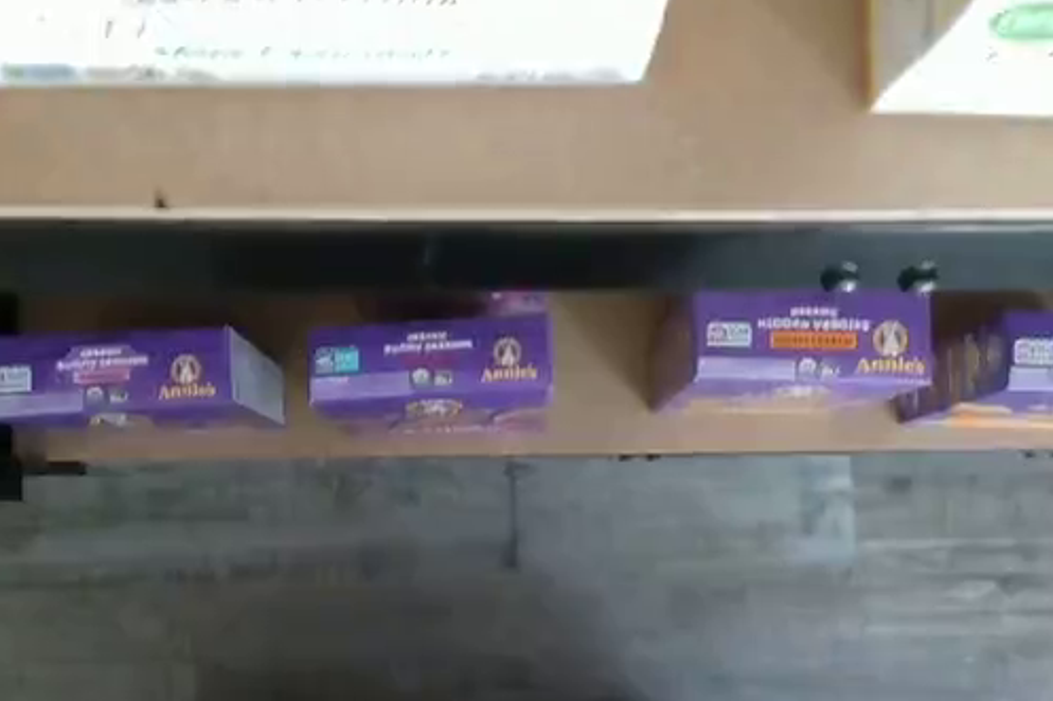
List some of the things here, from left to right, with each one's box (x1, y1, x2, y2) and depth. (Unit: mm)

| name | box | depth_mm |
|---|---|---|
| purple snack box | [309, 313, 553, 432] | 727 |
| purple snack box | [653, 290, 932, 413] | 733 |

